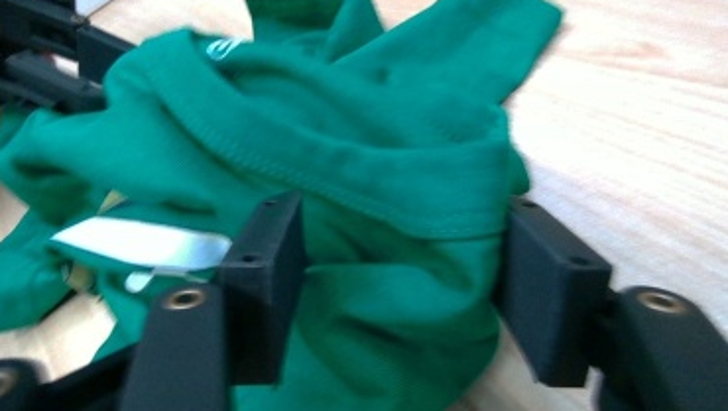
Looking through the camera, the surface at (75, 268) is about one hundred fifty-two millimetres away.
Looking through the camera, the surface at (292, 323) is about ninety millimetres away.
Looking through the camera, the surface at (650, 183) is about one hundred twenty-eight millimetres away.
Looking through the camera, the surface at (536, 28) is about one hundred seventy-five millimetres away.
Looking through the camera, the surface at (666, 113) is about one hundred forty-one millimetres away.
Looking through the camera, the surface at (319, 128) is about one hundred millimetres away.
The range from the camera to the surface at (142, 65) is one hundred eighteen millimetres.
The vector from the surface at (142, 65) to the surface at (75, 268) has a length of eighty-three millimetres.
